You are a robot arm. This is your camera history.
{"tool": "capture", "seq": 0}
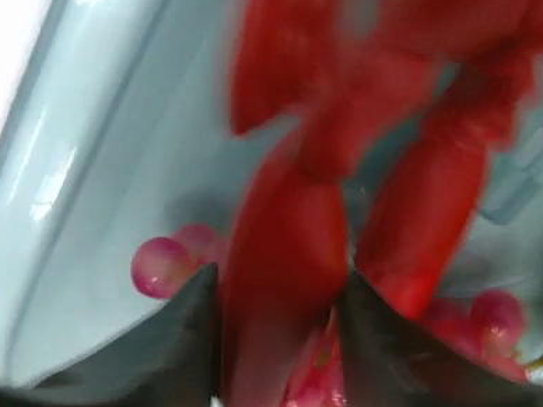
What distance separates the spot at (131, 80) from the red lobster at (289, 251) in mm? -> 80mm
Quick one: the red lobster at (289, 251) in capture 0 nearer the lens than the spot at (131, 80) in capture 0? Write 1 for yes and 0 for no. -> 1
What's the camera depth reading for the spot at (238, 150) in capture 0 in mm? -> 164mm
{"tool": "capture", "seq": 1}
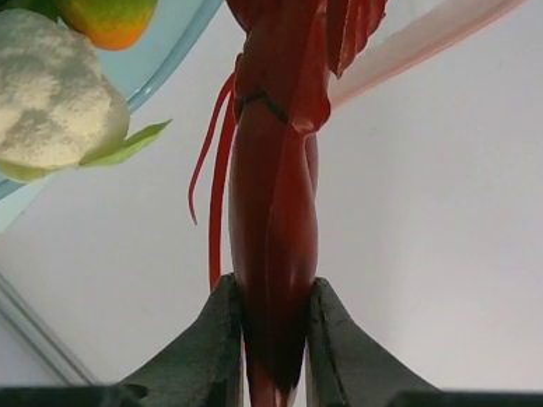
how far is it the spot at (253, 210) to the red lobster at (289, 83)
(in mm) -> 28mm
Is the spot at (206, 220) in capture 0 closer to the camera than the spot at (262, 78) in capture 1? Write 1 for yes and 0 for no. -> 0
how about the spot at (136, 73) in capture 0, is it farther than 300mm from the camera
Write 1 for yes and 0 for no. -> 0
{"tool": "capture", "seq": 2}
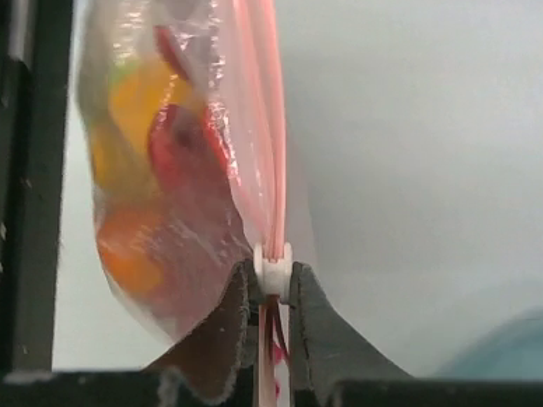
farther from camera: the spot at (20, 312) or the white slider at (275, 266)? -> the spot at (20, 312)
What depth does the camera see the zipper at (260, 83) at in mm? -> 144mm
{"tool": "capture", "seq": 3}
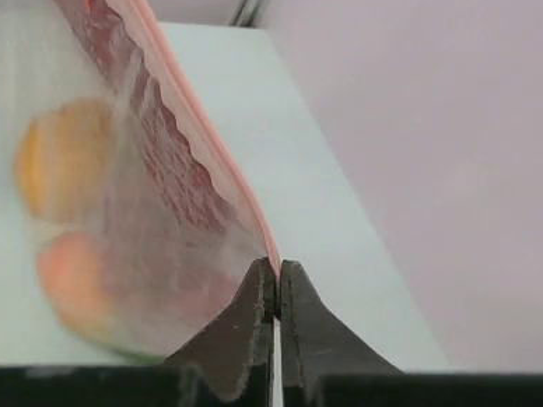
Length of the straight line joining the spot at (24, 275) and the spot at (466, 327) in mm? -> 446mm
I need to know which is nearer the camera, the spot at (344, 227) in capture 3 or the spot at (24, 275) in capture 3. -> the spot at (24, 275) in capture 3
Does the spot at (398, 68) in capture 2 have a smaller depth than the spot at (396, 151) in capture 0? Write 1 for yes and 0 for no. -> 0
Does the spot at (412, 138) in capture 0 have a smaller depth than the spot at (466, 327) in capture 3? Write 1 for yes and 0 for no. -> 1
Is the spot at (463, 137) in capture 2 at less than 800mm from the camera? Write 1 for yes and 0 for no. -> 1
